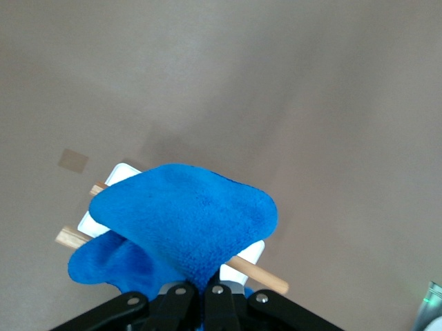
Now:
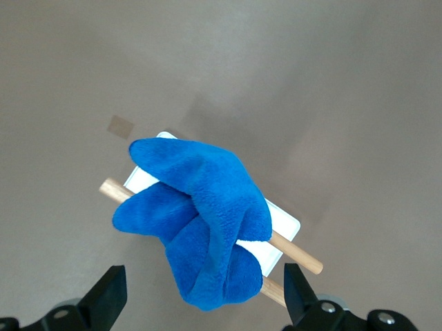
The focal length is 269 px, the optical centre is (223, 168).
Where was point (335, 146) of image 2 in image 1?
[291, 165]
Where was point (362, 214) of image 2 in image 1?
[320, 227]
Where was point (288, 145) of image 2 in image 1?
[247, 167]
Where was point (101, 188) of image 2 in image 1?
[58, 238]
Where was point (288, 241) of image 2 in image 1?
[253, 265]
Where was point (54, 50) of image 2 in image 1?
out of view
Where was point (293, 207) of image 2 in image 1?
hidden
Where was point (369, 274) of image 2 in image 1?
[330, 282]
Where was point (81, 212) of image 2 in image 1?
[32, 255]
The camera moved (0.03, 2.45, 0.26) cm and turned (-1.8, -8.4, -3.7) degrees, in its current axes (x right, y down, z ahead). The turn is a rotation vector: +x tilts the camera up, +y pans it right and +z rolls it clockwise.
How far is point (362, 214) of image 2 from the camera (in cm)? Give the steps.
Same point in image 1: (320, 227)
Lens distortion: small
Without the rotation = (320, 227) rotated by (1.8, 8.4, 3.7) degrees = (362, 230)
Shift in y = 230 - 214 = 16 px
Pixels from centre = 230 - 168 = 62 px
Depth = (focal length · move down - pixels from centre · move ahead) / shift = (269 · 2.45 - 62 · 0.26) / 16 = (659.05 - 16.12) / 16 = 642.93 / 16 = 40.2 cm
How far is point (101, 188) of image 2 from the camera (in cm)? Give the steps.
Same point in image 1: (58, 238)
Lens distortion: small
Without the rotation = (58, 238) rotated by (1.8, 8.4, 3.7) degrees = (106, 216)
Shift in y = 216 - 188 = 28 px
Pixels from centre = 216 - 168 = 48 px
Depth = (focal length · move down - pixels from centre · move ahead) / shift = (269 · 2.45 - 48 · 0.26) / 28 = (659.05 - 12.48) / 28 = 646.57 / 28 = 23.1 cm
